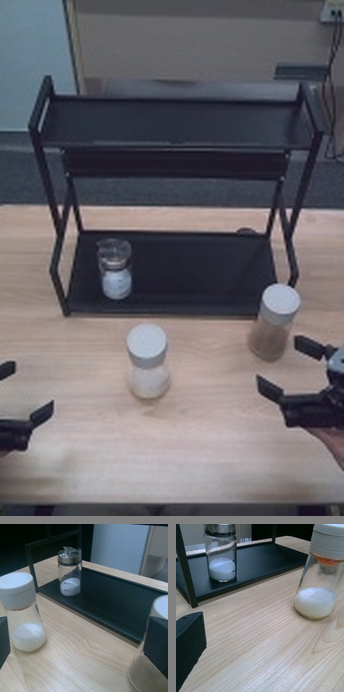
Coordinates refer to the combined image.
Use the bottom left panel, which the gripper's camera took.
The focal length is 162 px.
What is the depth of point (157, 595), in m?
0.403
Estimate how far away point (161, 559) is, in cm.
185.5
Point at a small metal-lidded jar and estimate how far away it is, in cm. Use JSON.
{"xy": [70, 571], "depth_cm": 39.4}
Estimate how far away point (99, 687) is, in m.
0.243
